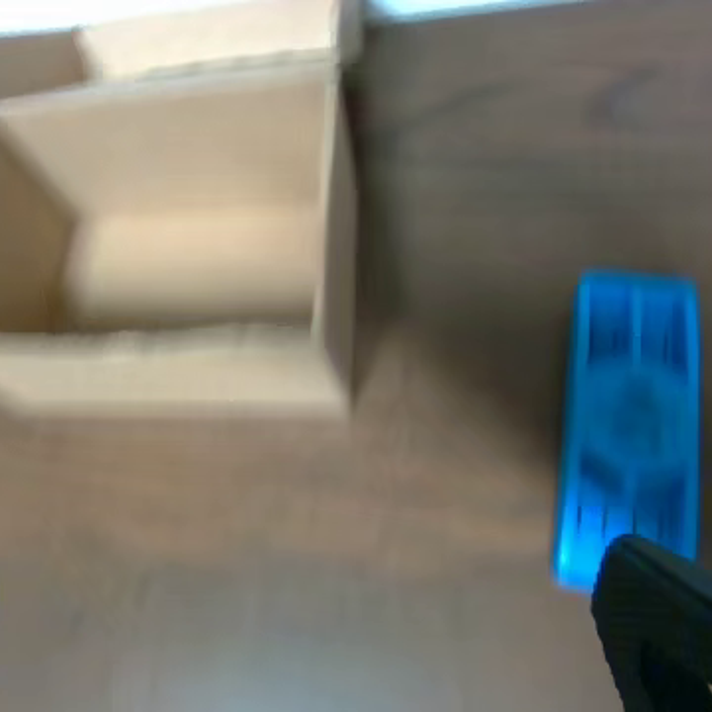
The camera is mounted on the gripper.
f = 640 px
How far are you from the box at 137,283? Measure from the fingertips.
32.0 cm
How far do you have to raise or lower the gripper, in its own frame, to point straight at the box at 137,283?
down: 5.3 cm
